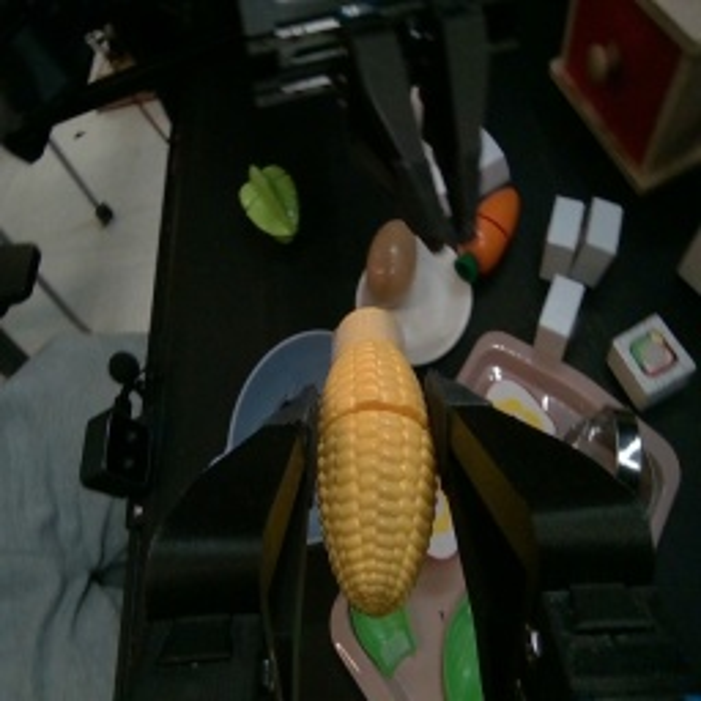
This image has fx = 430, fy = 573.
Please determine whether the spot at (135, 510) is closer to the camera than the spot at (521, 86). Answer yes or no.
Yes.
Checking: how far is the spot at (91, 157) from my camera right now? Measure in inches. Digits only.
81.1
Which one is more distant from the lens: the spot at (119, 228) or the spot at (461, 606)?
spot at (119, 228)
